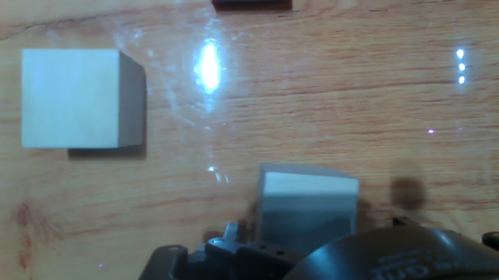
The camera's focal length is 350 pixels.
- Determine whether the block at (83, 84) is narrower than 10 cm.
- yes
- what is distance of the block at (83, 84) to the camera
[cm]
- 21.4 cm
